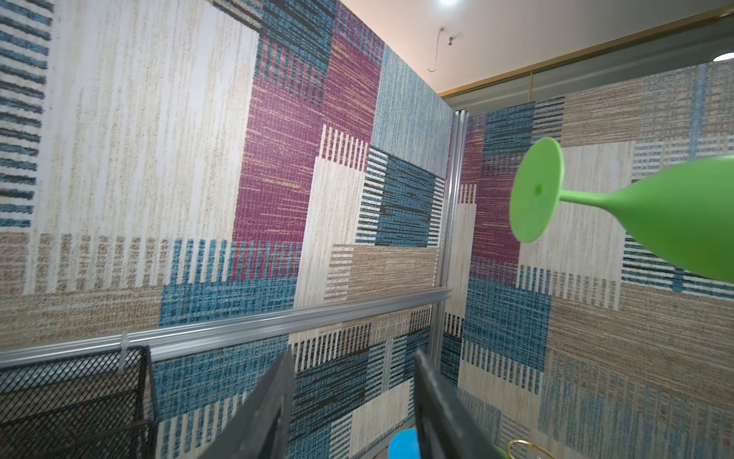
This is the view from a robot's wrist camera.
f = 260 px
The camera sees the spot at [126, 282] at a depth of 12.8 in.
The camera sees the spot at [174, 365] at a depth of 14.8 in.
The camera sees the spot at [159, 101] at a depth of 12.8 in.
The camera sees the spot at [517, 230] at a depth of 8.2 in.
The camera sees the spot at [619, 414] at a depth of 22.5 in.
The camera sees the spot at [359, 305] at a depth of 21.9 in.
